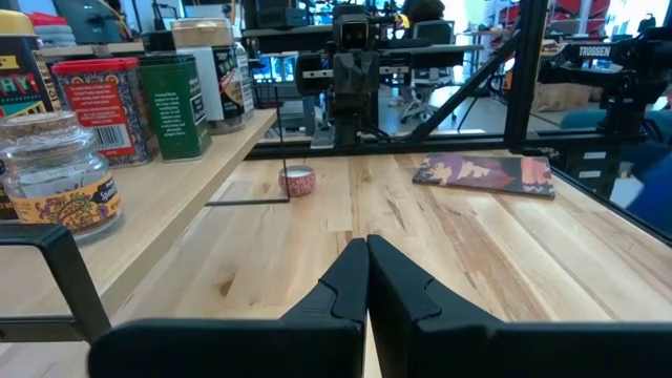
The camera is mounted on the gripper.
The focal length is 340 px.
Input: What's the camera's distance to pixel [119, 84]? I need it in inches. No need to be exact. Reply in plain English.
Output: The range from the camera to pixel [119, 84] is 10in.
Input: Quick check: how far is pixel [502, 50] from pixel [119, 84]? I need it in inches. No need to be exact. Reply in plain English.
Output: As the crow flies, pixel [502, 50] to pixel [119, 84] is 27in.
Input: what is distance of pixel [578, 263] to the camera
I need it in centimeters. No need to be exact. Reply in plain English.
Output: The camera is separated from pixel [578, 263] by 37cm.
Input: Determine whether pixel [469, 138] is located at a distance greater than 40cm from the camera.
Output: Yes
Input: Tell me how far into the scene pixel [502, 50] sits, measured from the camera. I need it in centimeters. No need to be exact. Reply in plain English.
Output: Pixel [502, 50] appears at a camera distance of 67cm.
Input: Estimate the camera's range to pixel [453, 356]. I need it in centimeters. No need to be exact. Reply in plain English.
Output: Pixel [453, 356] appears at a camera distance of 5cm.
